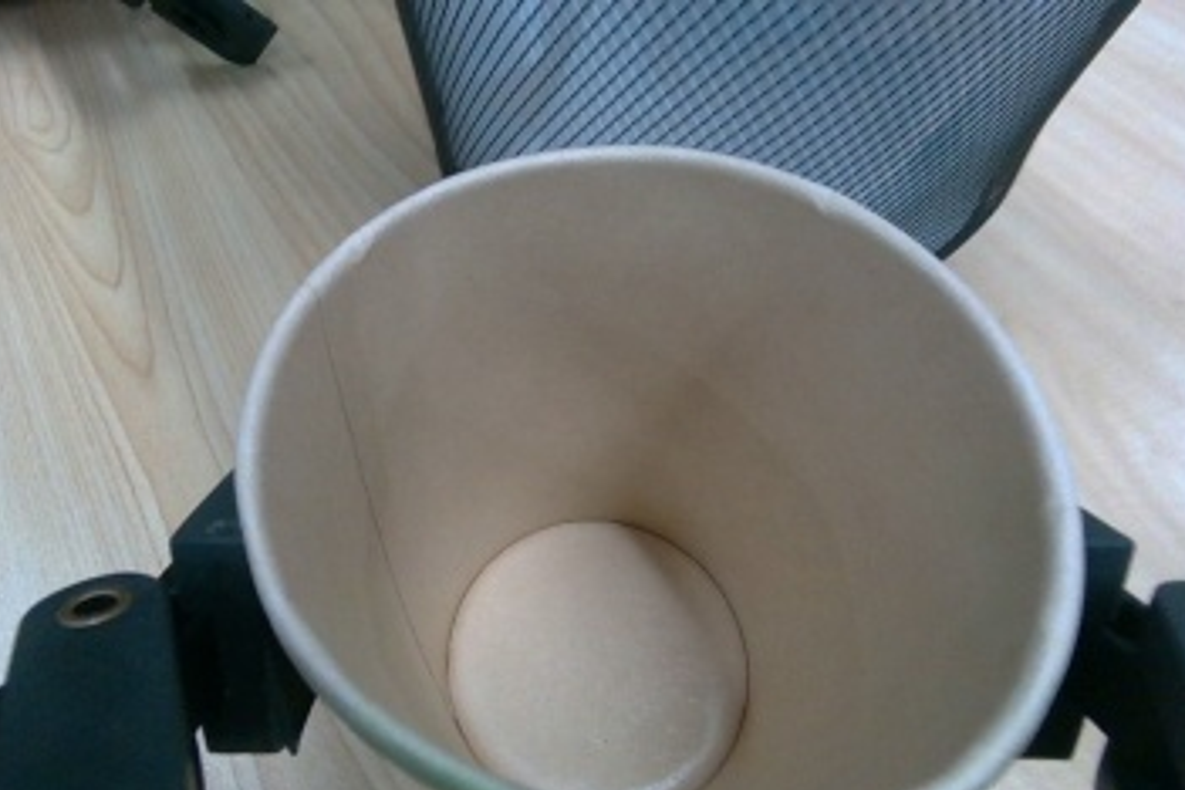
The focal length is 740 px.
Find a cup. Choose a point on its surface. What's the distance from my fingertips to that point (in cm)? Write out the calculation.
Where the fingertips would meet: at (597, 447), depth ≈ 11.2 cm
Cup: at (636, 508), depth ≈ 16.7 cm
Forward = object depth - fingertip depth = 16.7 - 11.2 = 5.5 cm
Right of the fingertips ≈ 1.3 cm
Down from the fingertips ≈ 1.7 cm
Distance = sqrt(forward^2 + right^2 + down^2) = sqrt(5.5^2 + 1.3^2 + 1.7^2) = 5.9 cm
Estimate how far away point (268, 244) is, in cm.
24.9
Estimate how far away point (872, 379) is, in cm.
8.8
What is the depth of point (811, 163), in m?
0.169
